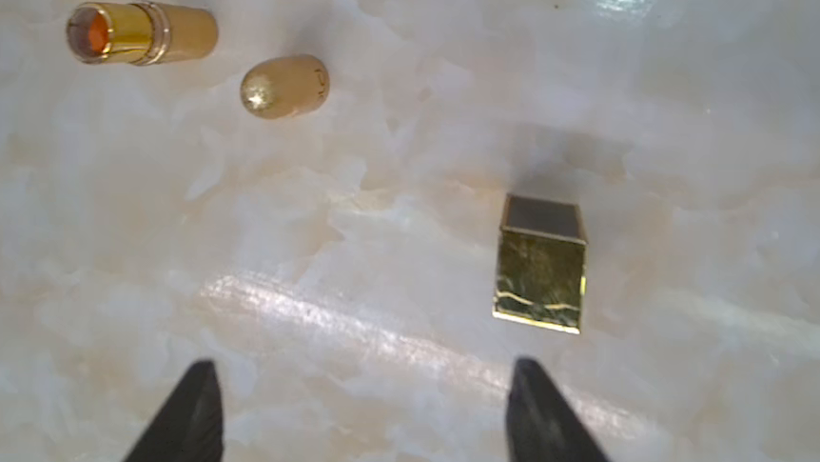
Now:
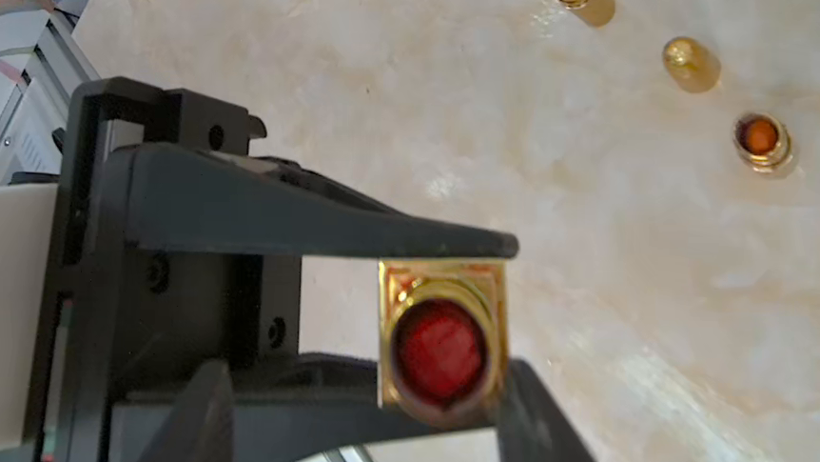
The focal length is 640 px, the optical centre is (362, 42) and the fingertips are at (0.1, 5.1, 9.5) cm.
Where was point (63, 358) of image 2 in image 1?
out of view
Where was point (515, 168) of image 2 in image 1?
out of view
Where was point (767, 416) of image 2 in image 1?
[266, 307]
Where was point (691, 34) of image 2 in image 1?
out of view
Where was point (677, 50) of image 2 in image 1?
out of view
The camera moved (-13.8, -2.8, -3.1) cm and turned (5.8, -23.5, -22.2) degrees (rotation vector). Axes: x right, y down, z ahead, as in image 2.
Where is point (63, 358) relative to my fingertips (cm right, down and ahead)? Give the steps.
Match in image 1: out of view, so can't triangulate
Estimated depth ≈ 13.3 cm
Right of the camera ≈ -6.2 cm
Down from the camera ≈ 6.1 cm
From the fingertips = (right, down, depth) - fingertips = (-6.2, 6.1, 13.3) - (0.1, 5.1, 9.5) = (-6.3, 1.0, 3.8) cm
Between the fingers? no
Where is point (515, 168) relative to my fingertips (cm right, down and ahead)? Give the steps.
Match in image 1: out of view, so can't triangulate
Estimated depth ≈ 33.7 cm
Right of the camera ≈ 8.1 cm
Down from the camera ≈ 6.2 cm
From the fingertips = (right, down, depth) - fingertips = (8.1, 6.2, 33.7) - (0.1, 5.1, 9.5) = (8.0, 1.1, 24.2) cm
Between the fingers? no
